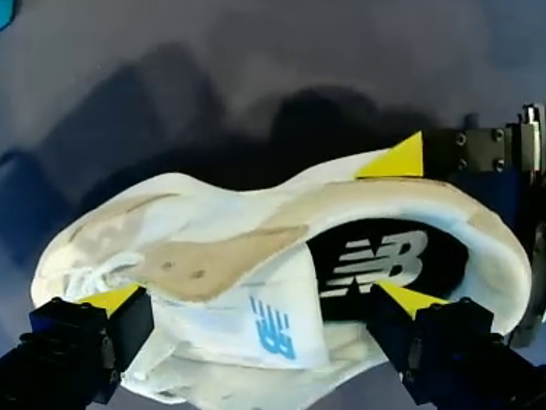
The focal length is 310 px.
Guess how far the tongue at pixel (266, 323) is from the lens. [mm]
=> 105 mm
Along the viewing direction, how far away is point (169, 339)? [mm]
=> 123 mm
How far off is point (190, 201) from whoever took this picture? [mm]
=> 150 mm
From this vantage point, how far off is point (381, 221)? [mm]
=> 158 mm
